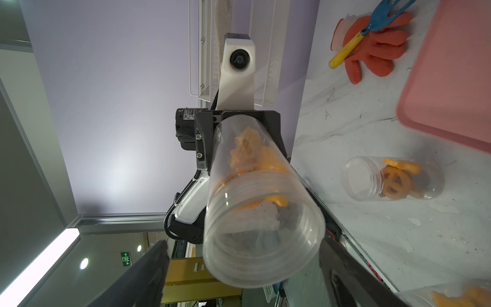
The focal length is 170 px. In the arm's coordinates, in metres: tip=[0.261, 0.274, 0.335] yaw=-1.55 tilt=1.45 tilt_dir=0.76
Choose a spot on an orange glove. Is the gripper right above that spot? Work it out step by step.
Orange glove: pixel (371, 50)
Spot straight below the gripper: right of the picture
Error right in the picture ≈ -0.114 m
Error up in the picture ≈ 0.322 m
Picture right, in the arm's axes = (cos(yaw), sin(yaw)) = (cos(-1.55), sin(-1.55)) = (0.021, -1.000)
Picture up, in the arm's axes = (-sin(yaw), cos(yaw)) = (1.000, 0.021)
Move = error right × picture right + error up × picture up = -0.114 × (0.021, -1.000) + 0.322 × (1.000, 0.021) = (0.320, 0.121) m
Target = tip + move = (0.261, 0.274) + (0.320, 0.121) = (0.581, 0.395) m
Distance to move = √(0.320² + 0.121²) = 0.342 m
Lined up (within 0.02 m)? 0.342 ≥ 0.02, so no
